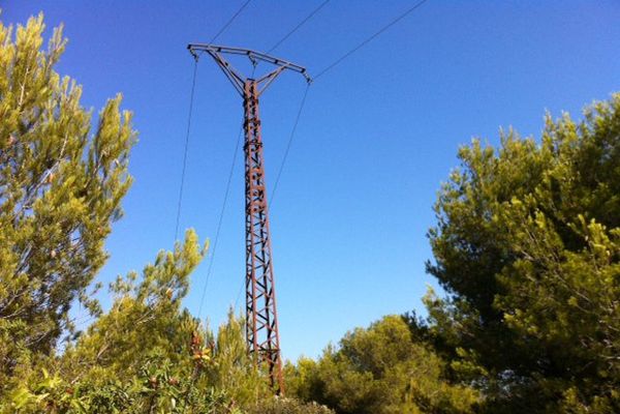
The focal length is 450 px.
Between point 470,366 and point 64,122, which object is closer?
point 64,122

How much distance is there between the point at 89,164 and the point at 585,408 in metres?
9.01

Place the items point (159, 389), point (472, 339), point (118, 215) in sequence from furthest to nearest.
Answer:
point (472, 339)
point (118, 215)
point (159, 389)

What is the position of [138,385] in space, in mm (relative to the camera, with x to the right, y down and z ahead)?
(-1142, 1190, 3029)

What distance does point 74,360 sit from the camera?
294 inches

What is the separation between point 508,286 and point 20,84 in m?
8.74

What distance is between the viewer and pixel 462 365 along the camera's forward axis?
899 centimetres

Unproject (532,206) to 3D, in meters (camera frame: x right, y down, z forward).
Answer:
(4.34, -0.01, 8.85)

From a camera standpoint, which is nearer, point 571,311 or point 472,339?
point 571,311

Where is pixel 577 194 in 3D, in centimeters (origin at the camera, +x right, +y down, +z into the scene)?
(495, -24, 841)

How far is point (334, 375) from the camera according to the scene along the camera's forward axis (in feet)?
89.8

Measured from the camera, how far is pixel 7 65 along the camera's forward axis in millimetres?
6652

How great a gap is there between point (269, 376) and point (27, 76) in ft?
40.1

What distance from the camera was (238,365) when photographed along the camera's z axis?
11.5m

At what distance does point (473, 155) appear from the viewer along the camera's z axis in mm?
11344

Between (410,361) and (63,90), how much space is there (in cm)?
2496

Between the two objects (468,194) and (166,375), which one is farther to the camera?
(468,194)

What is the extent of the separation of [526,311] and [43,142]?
8422 mm

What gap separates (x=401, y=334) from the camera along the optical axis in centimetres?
2834

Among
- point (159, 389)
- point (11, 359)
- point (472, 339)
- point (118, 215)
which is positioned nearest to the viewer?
point (159, 389)

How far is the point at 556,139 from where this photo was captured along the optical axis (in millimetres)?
10117

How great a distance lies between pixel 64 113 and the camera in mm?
7352

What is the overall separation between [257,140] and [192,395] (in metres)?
15.5
